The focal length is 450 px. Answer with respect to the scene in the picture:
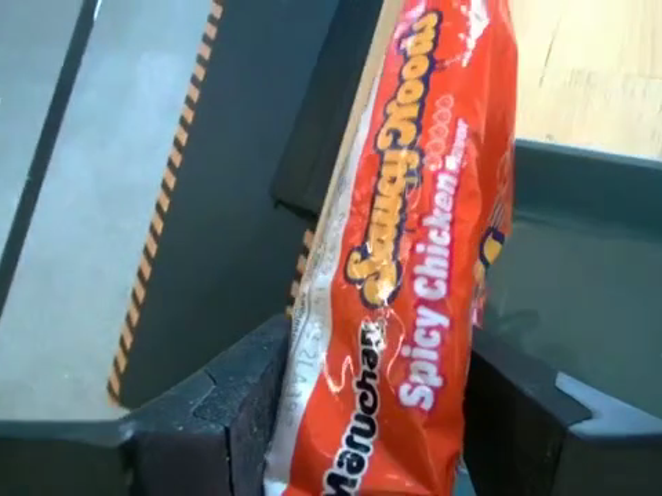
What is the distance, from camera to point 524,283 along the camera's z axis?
0.191 metres

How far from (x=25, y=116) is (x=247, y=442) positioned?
1.722m

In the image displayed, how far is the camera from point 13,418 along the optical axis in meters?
1.239

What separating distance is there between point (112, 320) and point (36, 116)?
0.737 meters

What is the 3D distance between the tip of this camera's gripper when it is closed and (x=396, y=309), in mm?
34

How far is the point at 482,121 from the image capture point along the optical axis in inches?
3.29

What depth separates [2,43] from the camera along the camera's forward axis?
4.915 feet

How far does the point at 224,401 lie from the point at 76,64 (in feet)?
5.459

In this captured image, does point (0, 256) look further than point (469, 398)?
Yes

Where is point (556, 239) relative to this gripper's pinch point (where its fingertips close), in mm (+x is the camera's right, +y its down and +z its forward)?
(87, -24, 80)

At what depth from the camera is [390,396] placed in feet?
0.245

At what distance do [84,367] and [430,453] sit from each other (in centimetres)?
135.6

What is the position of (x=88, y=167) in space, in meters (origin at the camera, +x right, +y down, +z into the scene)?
(-0.721, -0.240, 1.308)

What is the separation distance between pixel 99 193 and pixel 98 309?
1.104 feet

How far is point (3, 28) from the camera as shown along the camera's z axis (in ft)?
4.955

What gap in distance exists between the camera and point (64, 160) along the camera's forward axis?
133.9 centimetres

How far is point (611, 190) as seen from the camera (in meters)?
0.170

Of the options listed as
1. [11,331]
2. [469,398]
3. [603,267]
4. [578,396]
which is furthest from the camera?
[11,331]

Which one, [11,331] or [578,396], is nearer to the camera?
[578,396]

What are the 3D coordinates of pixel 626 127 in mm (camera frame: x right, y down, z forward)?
(126, -51, 192)

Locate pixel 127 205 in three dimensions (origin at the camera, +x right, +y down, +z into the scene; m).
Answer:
(-0.577, -0.119, 1.249)

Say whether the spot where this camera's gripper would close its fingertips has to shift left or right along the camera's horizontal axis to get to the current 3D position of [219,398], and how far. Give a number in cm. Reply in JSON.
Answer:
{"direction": "left", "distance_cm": 2.4}

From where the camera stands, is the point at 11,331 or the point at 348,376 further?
the point at 11,331

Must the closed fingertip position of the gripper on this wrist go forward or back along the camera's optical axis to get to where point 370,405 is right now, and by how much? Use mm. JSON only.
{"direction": "back", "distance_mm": 33}

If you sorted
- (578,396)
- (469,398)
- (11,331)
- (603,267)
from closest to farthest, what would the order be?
1. (578,396)
2. (469,398)
3. (603,267)
4. (11,331)

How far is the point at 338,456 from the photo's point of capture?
0.075 m
